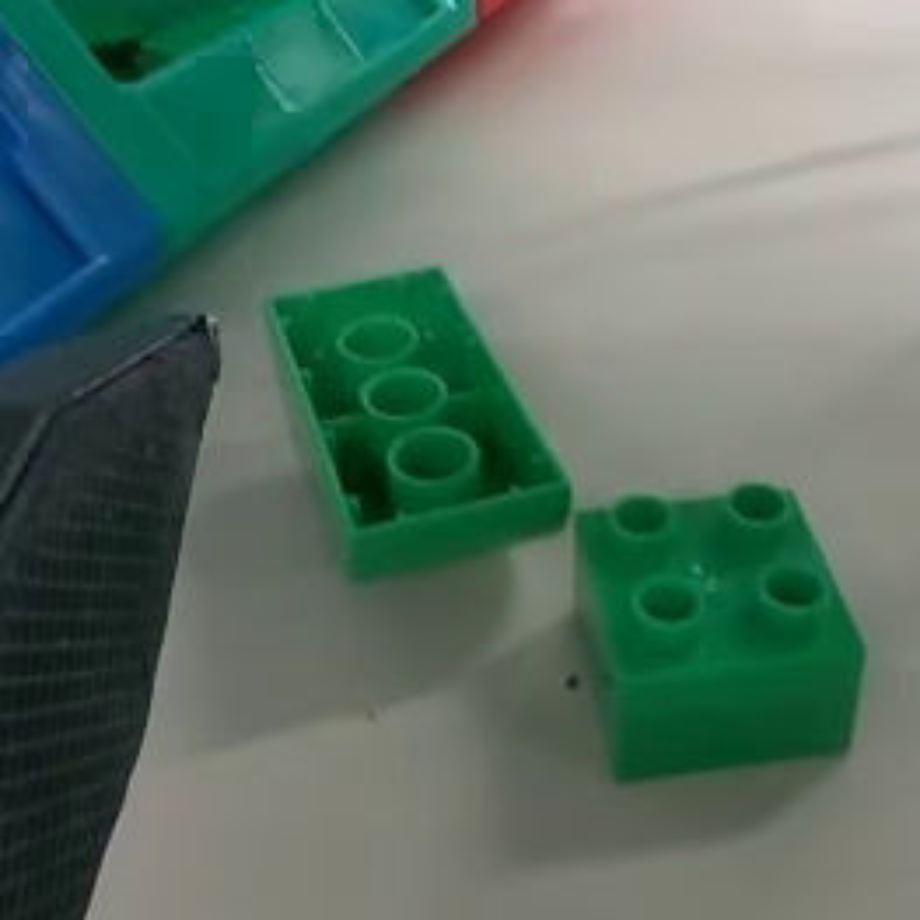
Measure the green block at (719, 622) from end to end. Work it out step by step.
True span ≈ 3.5 cm
Opposite edges: (704, 502), (737, 763)
Apparent span = sqrt((737 - 704)^2 + (763 - 502)^2) = 263 px
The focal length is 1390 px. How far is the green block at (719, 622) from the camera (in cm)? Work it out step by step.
Distance from the camera = focal length * true span / apparent span = 1390 * 3.5 / 263 = 18.5 cm
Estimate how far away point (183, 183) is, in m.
0.240
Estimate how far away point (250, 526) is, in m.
0.217
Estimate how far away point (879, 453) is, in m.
0.228
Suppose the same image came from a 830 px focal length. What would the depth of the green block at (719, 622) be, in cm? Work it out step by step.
Distance from the camera = focal length * true span / apparent span = 830 * 3.5 / 263 = 11.0 cm
